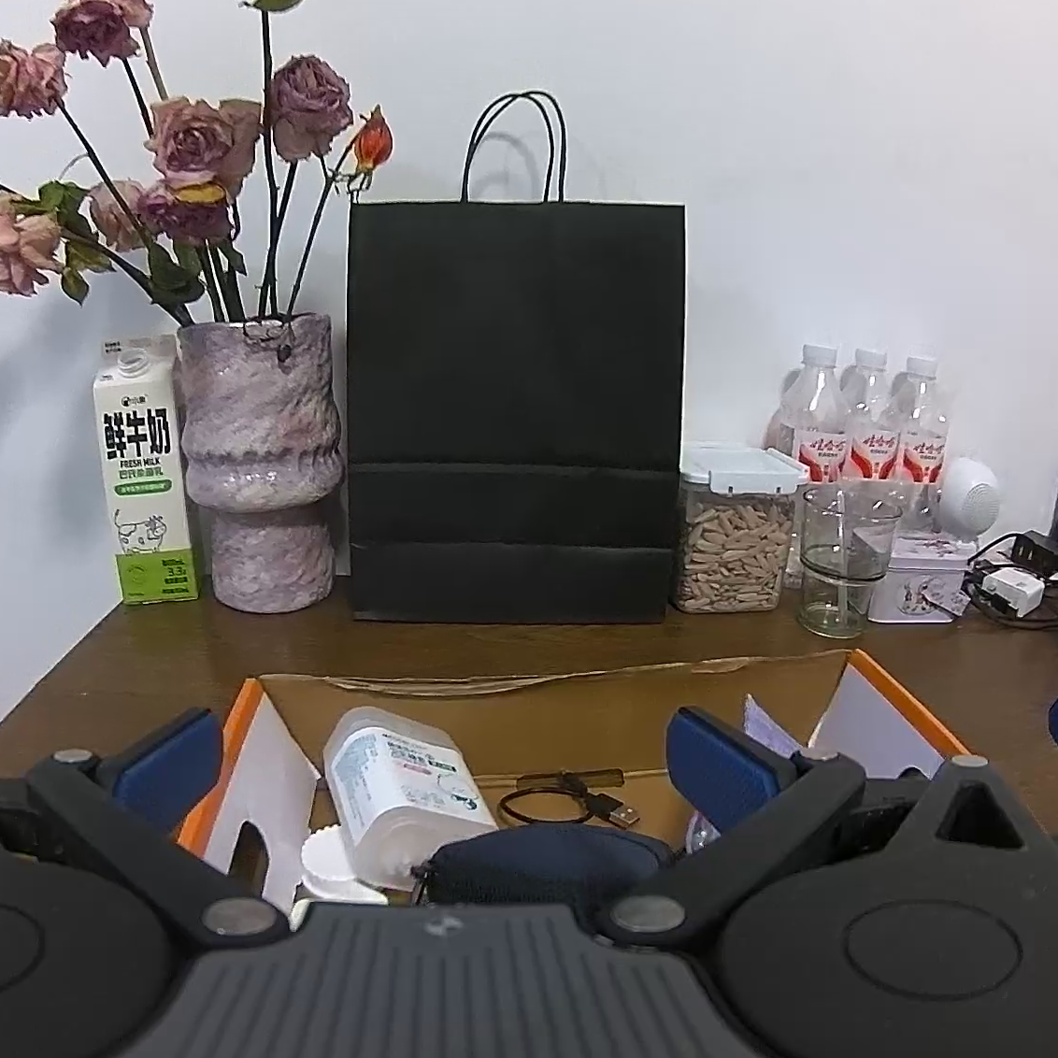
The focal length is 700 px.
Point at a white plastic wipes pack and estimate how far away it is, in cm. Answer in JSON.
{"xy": [406, 790], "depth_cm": 28.3}
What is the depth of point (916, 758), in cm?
28.1
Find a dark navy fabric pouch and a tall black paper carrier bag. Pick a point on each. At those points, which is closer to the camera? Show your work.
Dark navy fabric pouch: pixel (546, 860), depth ≈ 19.3 cm
Tall black paper carrier bag: pixel (518, 411), depth ≈ 52.7 cm
Compare the depths: 19.3 < 52.7
Closer to the camera: dark navy fabric pouch
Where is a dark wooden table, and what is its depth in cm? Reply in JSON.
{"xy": [153, 664], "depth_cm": 50.7}
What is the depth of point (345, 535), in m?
0.627
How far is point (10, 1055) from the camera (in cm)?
3.4
